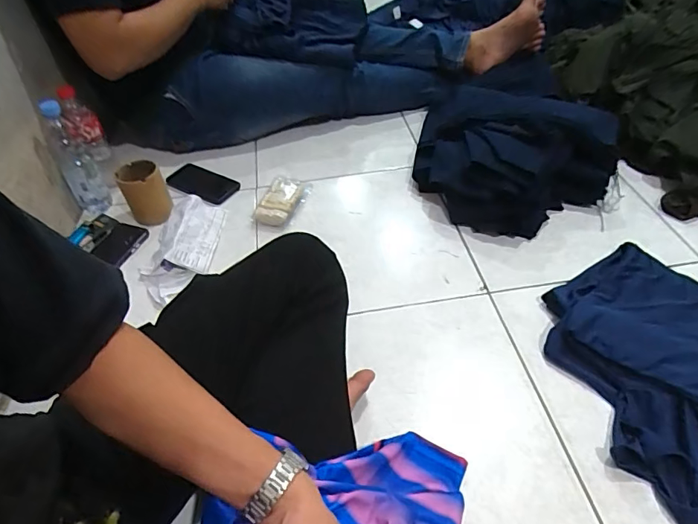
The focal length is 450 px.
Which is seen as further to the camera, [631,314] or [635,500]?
[631,314]

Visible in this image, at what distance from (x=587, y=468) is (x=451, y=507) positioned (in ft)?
0.636

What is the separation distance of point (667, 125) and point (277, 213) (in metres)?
0.870

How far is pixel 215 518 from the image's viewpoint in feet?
1.413

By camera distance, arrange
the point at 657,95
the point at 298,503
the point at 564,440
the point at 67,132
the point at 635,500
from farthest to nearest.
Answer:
the point at 657,95
the point at 67,132
the point at 564,440
the point at 635,500
the point at 298,503

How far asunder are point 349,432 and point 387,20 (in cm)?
132.7

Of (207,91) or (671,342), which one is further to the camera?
(207,91)

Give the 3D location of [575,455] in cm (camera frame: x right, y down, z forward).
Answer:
(29.9, 25.5, 59.4)

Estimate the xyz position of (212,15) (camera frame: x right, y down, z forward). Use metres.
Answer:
(-0.304, -0.549, 1.003)

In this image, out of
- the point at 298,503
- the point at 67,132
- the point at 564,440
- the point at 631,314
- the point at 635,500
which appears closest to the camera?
the point at 298,503

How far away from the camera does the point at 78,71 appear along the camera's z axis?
974 mm

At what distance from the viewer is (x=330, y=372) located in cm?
54.4

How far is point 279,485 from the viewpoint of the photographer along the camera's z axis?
0.386 metres

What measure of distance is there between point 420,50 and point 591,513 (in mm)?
1066

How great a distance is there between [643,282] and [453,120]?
0.493 m

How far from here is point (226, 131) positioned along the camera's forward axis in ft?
3.587

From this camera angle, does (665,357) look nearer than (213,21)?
Yes

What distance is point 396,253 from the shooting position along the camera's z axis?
0.857 metres

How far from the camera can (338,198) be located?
0.986 meters

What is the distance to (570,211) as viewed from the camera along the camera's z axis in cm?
92.6

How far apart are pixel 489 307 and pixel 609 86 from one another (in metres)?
0.711

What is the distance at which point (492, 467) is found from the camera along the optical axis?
22.72 inches

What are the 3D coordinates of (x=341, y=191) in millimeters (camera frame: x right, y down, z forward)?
(-17, -156, 999)
